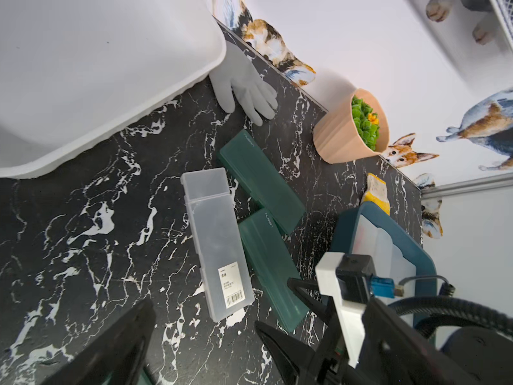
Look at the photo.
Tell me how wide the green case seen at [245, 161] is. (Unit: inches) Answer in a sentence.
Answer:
The real-world width of the green case seen at [245, 161] is close to 2.8 inches.
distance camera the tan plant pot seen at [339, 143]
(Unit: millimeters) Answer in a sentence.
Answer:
From where the picture was taken, the tan plant pot seen at [339, 143] is about 453 millimeters away.
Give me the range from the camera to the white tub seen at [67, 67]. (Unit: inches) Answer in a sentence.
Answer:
The white tub seen at [67, 67] sits 11.3 inches from the camera.
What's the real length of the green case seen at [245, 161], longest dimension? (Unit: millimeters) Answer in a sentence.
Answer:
The longest visible dimension of the green case seen at [245, 161] is 193 millimeters.
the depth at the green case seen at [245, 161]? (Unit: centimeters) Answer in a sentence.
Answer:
In camera coordinates, the green case seen at [245, 161] has a depth of 38.2 centimeters.
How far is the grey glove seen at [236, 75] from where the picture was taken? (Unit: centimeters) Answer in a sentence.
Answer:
In camera coordinates, the grey glove seen at [236, 75] has a depth of 40.7 centimeters.
